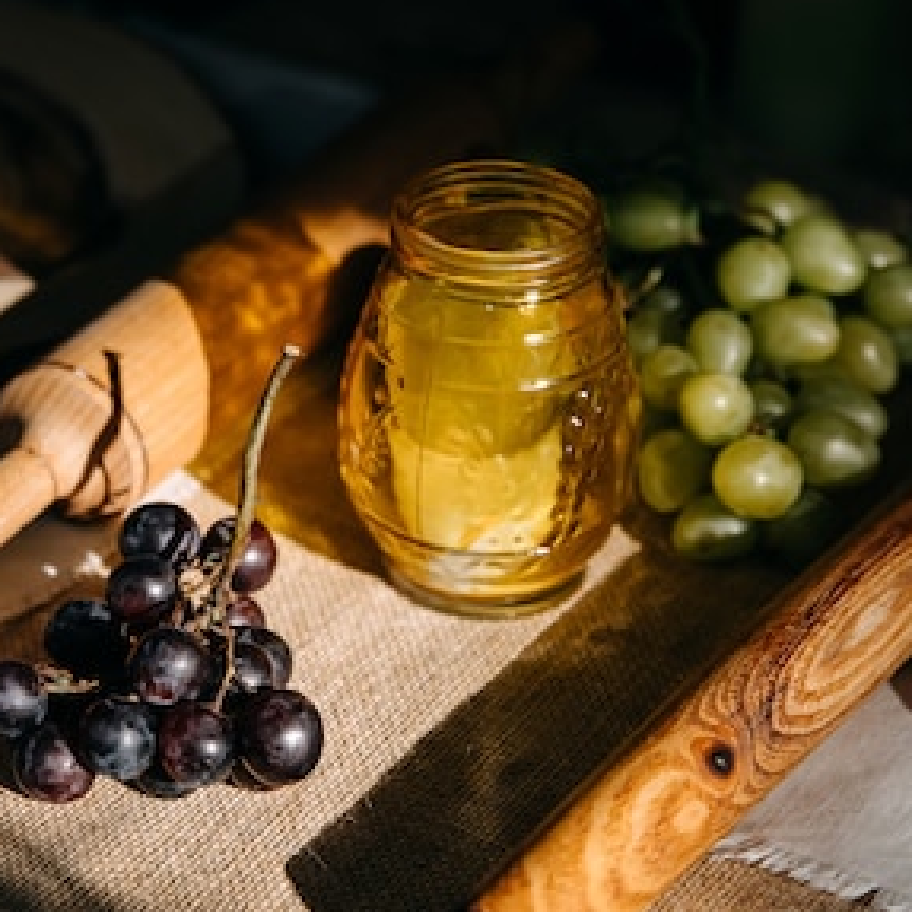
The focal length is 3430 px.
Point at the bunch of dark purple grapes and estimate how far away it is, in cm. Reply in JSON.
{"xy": [163, 662], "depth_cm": 76.1}
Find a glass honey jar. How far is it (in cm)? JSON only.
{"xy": [490, 389], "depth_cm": 80.0}
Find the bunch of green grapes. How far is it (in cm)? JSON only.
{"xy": [767, 357], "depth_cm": 87.6}
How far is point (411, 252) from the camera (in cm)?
79.7
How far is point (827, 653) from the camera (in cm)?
77.1
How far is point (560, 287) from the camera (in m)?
0.793
